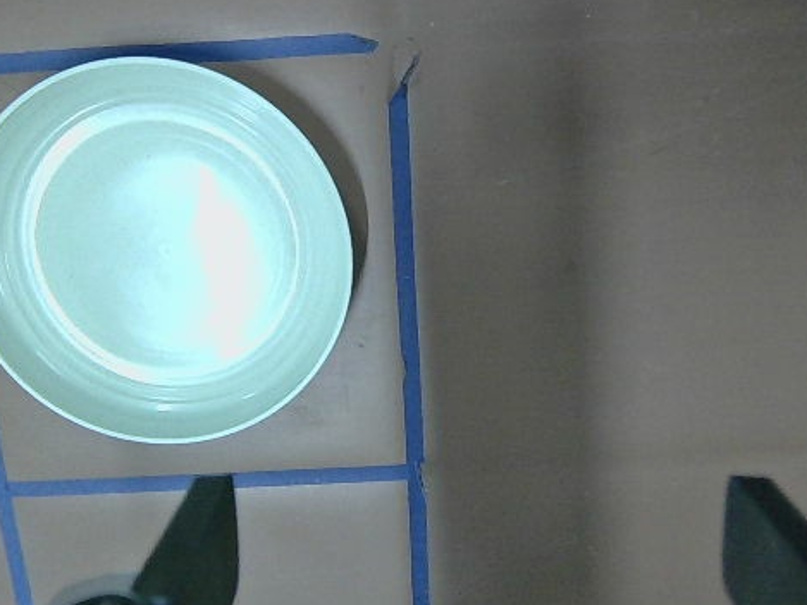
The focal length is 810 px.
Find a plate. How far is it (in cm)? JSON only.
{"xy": [154, 236], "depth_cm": 41.5}
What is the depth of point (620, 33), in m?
0.393
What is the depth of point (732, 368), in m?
0.443
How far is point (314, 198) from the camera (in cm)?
40.4
